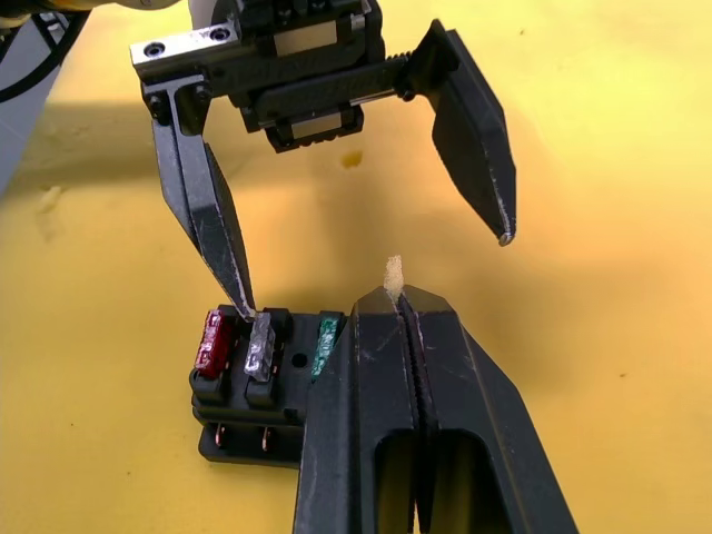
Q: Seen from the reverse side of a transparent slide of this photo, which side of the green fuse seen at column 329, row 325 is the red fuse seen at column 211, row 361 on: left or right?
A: Right
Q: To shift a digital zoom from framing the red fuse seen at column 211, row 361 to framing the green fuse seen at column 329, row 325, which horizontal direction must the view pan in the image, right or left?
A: Right
